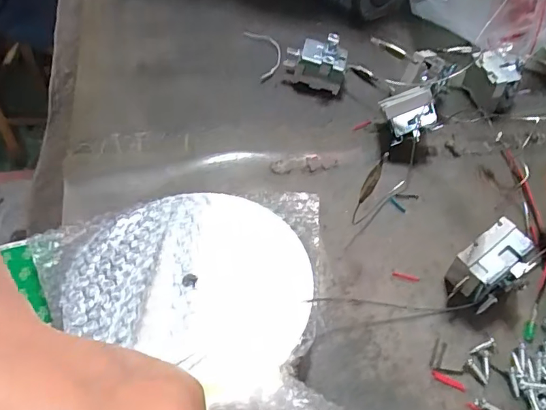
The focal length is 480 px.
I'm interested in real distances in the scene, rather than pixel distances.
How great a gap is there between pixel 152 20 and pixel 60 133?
0.12 m

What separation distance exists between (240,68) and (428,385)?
0.25 meters

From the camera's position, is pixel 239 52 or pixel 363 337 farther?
pixel 239 52

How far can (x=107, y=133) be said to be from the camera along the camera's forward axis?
0.32 m

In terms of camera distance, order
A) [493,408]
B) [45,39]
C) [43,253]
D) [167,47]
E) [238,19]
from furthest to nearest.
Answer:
[45,39] > [238,19] > [167,47] > [43,253] > [493,408]

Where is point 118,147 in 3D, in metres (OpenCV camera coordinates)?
(-0.100, -0.037, 0.307)

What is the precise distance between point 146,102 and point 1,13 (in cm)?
61.3

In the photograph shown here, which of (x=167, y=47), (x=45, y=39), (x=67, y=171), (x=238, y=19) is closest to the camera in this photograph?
(x=67, y=171)

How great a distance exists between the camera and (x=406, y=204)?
297 millimetres

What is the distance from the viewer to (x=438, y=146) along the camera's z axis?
33.0 centimetres

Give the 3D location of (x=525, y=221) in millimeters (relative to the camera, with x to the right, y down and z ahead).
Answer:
(153, 10, 289)

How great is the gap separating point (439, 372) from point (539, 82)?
0.891ft

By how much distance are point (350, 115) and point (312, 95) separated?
3.3cm

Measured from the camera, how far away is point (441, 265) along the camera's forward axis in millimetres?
273

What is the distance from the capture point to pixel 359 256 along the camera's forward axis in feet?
0.90

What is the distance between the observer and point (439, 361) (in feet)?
0.77

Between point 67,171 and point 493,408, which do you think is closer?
point 493,408

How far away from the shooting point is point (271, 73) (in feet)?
1.19

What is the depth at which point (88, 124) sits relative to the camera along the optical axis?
1.083 ft

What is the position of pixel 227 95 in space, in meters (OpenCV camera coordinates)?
(-0.033, -0.079, 0.347)

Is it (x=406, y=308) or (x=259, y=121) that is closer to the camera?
(x=406, y=308)

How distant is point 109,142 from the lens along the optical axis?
313 millimetres

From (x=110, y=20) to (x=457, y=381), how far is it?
0.37 m
